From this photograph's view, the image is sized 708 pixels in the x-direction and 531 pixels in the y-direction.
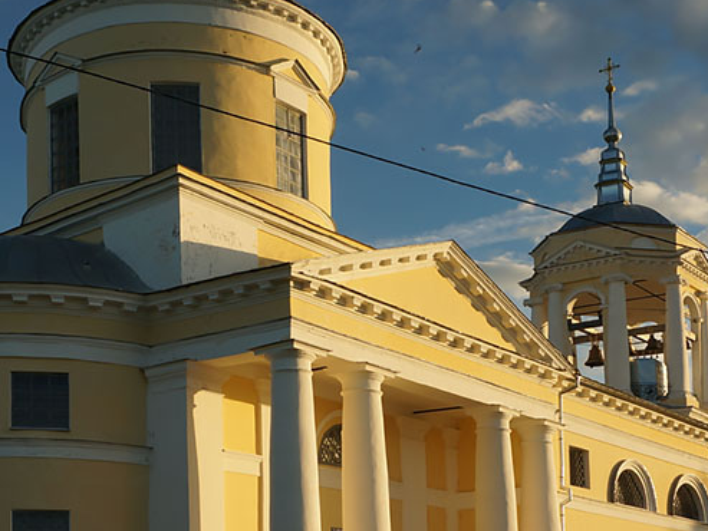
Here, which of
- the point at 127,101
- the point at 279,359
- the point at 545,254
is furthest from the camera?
the point at 545,254

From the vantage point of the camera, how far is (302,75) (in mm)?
27011

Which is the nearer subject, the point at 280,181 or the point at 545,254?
the point at 280,181

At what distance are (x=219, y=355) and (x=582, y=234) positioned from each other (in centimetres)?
1760

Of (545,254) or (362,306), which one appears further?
(545,254)

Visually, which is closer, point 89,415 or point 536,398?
point 89,415

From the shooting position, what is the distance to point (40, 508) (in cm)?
2018

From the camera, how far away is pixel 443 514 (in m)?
27.6

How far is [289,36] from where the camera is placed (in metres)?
26.9

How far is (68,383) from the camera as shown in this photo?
68.0 ft

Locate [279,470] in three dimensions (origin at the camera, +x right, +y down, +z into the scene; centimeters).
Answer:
(-106, 290, 2003)

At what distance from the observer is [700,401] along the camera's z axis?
37659 mm

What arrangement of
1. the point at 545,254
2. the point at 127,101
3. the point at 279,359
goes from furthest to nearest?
the point at 545,254, the point at 127,101, the point at 279,359

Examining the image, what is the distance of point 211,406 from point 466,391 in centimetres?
513

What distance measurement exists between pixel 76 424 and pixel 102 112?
688cm

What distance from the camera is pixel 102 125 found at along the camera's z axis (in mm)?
25135

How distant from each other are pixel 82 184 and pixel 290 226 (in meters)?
3.87

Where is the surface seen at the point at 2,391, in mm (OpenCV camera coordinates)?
(-5106, 1823, 20328)

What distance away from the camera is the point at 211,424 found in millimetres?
21084

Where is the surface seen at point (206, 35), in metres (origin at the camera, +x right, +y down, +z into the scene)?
(-2.68, -4.18, 25.66)

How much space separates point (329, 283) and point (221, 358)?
6.28 ft

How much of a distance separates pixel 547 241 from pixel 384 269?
15.2m

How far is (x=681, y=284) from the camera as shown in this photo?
3630 centimetres
